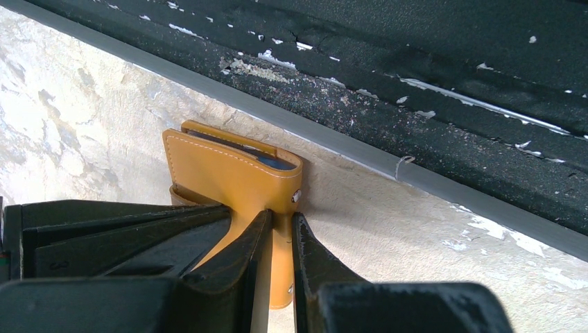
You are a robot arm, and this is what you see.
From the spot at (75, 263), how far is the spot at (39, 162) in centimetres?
roughly 24.9 cm

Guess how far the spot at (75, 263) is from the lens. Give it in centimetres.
roughly 10.5 cm

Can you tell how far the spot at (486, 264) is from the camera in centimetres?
roughly 12.1 cm

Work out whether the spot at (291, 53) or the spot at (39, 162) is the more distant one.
the spot at (39, 162)

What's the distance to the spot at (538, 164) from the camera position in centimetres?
roughly 11.0 cm

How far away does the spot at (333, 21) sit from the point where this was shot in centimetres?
roughly 9.8 cm

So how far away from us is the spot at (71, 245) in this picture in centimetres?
roughly 10.9 cm

